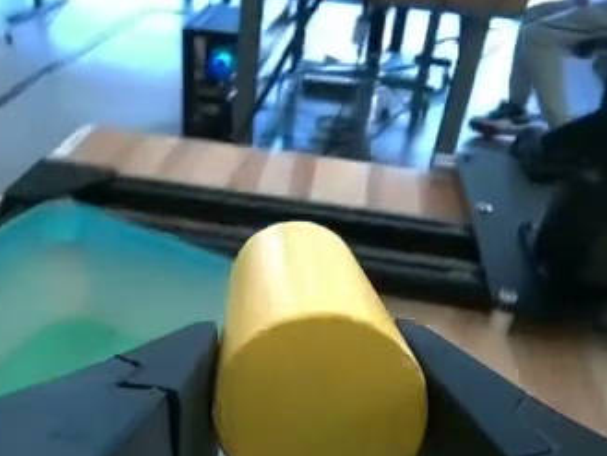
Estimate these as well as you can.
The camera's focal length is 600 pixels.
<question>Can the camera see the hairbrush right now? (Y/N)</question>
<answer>N.</answer>
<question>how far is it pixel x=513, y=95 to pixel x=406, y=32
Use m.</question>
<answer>~0.62 meters.</answer>
